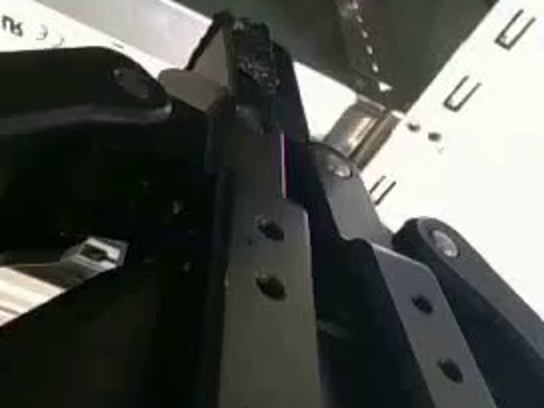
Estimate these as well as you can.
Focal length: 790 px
The spot at column 91, row 403 is how far from the camera, in centimeters? Format: JSON
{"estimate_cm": 7.0}
Find the difference in distance from the camera, the spot at column 197, row 23 versus the spot at column 441, row 253. (in centimeters) Format: JSON
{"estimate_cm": 10.2}
What's the distance to the spot at column 325, row 87 from the camera position, in centimeters? Format: JSON
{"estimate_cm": 22.8}
Given 30 centimeters, is the spot at column 521, row 251 nearer the camera than that? Format: JSON
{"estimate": false}
For this image, determine the depth of the spot at column 375, row 235. (in centimeters) Format: JSON
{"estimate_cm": 11.1}
